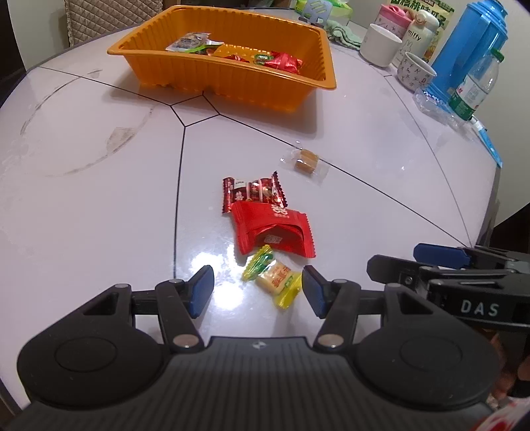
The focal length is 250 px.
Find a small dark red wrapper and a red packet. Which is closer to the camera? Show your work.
Small dark red wrapper: at (265, 190), depth ≈ 21.1 cm
Red packet: at (273, 225), depth ≈ 18.2 cm
Compare the depths: 18.2 < 21.1
Closer to the camera: red packet
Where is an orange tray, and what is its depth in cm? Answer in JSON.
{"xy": [247, 33], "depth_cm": 34.2}
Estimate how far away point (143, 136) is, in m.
0.238
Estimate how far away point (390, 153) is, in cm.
30.0
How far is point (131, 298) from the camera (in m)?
0.083
